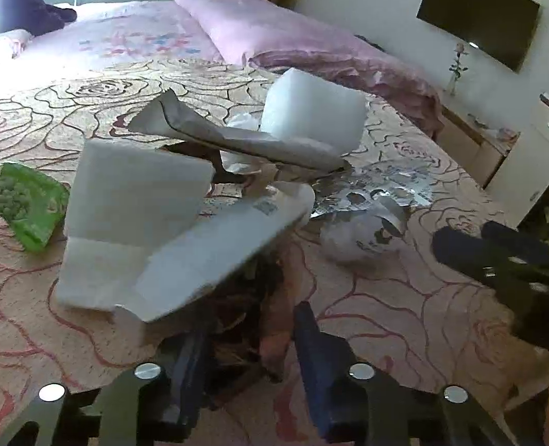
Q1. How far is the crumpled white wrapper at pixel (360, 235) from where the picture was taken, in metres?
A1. Close to 0.175 metres.

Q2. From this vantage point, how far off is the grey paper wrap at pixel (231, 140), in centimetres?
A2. 17.8 centimetres from the camera.

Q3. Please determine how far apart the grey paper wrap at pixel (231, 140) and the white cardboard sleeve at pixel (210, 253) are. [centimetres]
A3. 8.2 centimetres or so.

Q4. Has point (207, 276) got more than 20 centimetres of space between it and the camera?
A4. No

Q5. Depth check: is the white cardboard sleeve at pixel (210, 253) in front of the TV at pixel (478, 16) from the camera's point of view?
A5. Yes

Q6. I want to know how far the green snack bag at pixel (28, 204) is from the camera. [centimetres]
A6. Depth: 13.9 centimetres.

